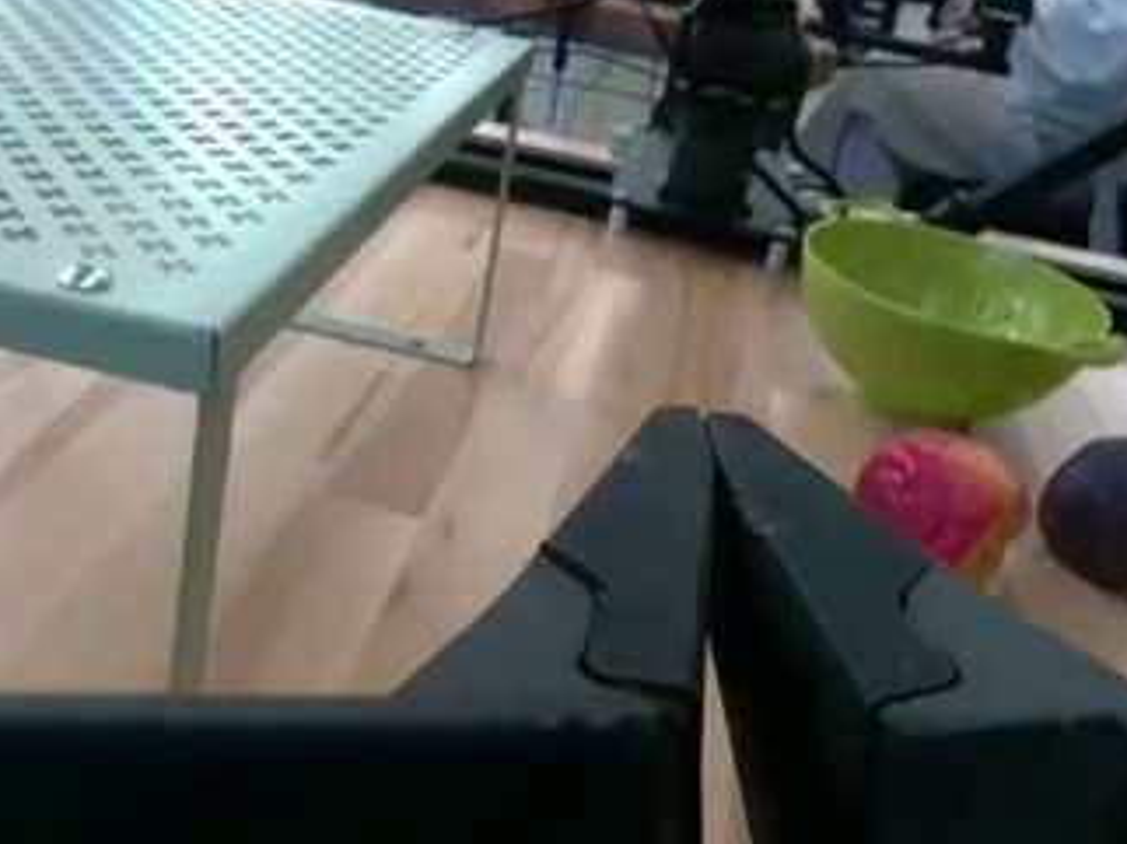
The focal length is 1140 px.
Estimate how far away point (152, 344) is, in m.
0.20
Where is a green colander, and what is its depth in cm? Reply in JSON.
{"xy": [915, 337], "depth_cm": 50.3}
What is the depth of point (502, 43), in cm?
46.0
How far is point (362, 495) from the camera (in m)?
0.42
